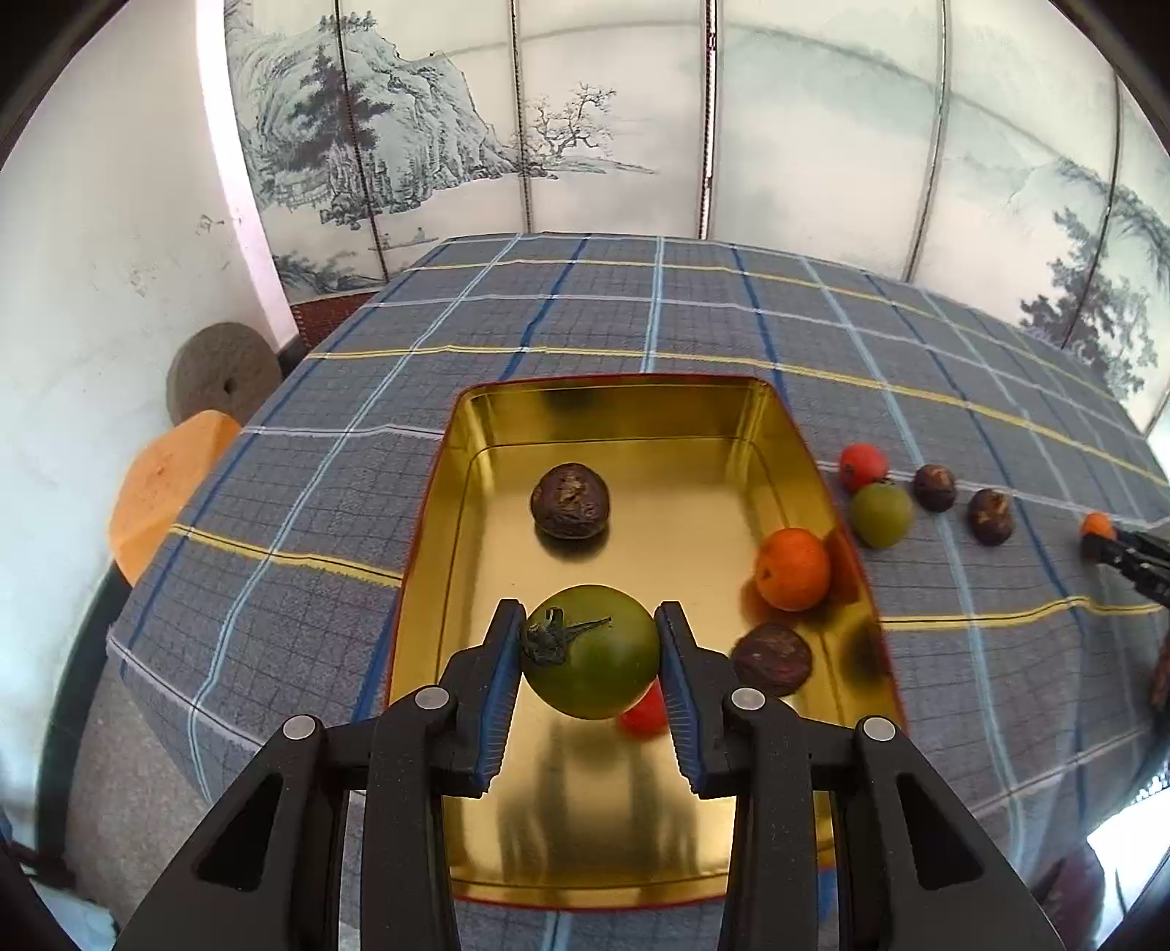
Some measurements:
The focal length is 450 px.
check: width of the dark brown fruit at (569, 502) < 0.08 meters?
yes
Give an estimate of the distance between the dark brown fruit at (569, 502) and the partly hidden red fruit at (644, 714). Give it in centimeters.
Approximately 10.4 centimeters.
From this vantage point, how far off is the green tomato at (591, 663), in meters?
Looks like 0.100 meters.
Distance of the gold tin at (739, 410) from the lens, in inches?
Maybe 9.9 inches.
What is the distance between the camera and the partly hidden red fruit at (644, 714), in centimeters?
15.1 centimeters, roughly.
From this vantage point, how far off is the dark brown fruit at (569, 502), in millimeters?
Roughly 213 millimeters from the viewpoint.
